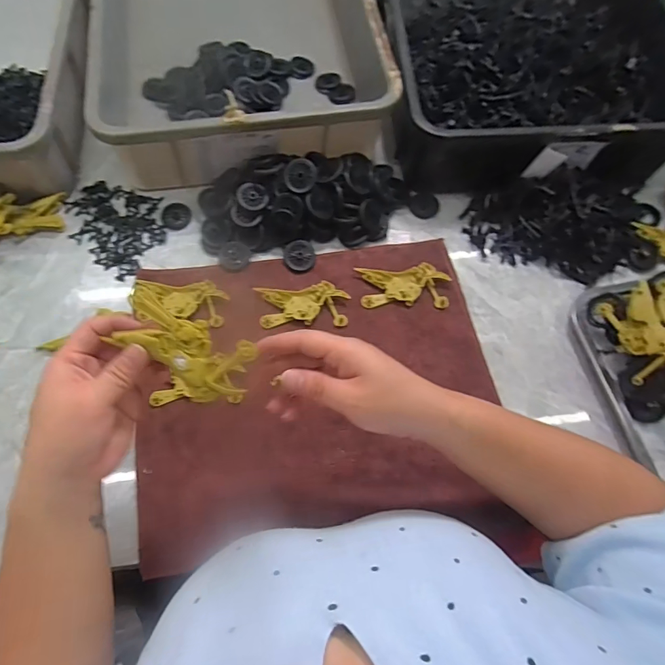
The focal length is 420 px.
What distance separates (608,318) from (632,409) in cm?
10.0

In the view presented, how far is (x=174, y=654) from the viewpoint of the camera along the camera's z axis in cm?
21.9

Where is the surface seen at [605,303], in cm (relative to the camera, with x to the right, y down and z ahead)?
(29.0, -2.4, 50.1)

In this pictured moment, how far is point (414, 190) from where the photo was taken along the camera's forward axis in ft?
1.969

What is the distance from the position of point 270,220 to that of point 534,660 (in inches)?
18.78

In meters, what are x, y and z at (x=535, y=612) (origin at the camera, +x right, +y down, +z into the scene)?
(0.114, 0.161, 0.234)

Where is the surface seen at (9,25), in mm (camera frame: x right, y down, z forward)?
(-537, -497, 714)

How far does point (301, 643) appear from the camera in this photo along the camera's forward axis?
210 mm

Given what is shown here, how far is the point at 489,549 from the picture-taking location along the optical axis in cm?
30.1

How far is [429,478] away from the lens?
0.429 m

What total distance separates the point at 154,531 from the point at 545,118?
691 millimetres

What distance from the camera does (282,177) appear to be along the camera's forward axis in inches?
20.37

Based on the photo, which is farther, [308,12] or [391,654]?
[308,12]

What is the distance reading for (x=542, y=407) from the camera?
0.482 meters

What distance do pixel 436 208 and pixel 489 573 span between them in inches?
18.00

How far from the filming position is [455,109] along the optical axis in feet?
2.090

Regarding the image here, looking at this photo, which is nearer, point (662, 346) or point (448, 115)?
point (662, 346)

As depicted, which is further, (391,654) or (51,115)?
(51,115)

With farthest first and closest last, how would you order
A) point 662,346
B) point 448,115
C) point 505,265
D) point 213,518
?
1. point 448,115
2. point 505,265
3. point 662,346
4. point 213,518

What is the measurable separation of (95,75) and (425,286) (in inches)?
18.23

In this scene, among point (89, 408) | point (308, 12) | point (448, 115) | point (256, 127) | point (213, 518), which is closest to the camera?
point (89, 408)

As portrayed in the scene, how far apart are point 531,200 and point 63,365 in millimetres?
549

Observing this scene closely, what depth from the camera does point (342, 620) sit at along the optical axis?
0.734 ft
